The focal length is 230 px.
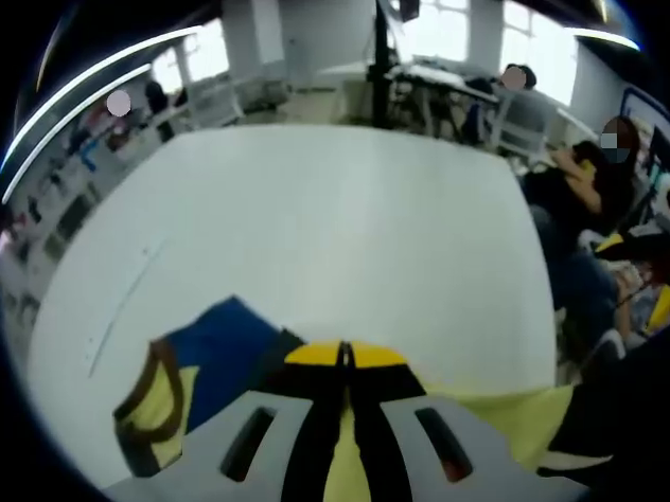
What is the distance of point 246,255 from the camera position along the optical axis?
0.267 metres

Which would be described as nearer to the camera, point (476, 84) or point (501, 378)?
point (501, 378)

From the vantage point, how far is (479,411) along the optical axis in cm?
12.4

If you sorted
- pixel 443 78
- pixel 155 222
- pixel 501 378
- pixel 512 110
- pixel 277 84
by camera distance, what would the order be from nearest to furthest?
pixel 501 378, pixel 155 222, pixel 443 78, pixel 512 110, pixel 277 84

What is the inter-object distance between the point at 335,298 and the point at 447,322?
0.116m

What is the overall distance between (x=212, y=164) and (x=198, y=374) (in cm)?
45.0

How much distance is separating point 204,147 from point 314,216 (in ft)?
1.620

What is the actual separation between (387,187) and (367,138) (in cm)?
19.2

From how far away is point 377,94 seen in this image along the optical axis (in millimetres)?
581

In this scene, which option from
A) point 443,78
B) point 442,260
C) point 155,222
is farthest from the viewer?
point 443,78

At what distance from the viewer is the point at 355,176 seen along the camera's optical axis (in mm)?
354

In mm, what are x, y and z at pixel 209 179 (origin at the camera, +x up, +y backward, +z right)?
(146, -399, -262)

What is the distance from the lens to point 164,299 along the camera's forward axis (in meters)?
0.230

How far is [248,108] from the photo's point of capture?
279.5 centimetres

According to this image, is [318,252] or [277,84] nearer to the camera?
[318,252]

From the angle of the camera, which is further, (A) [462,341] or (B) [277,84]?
(B) [277,84]

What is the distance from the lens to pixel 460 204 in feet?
0.967

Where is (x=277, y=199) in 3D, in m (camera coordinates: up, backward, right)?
(0.078, -0.330, -0.088)

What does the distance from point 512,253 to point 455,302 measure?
124 millimetres

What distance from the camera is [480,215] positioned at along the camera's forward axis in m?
0.278

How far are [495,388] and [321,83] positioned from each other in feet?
15.785

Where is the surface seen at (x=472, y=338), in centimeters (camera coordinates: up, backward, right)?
(-8.6, -17.8, 13.3)

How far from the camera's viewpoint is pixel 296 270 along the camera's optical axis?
248 millimetres
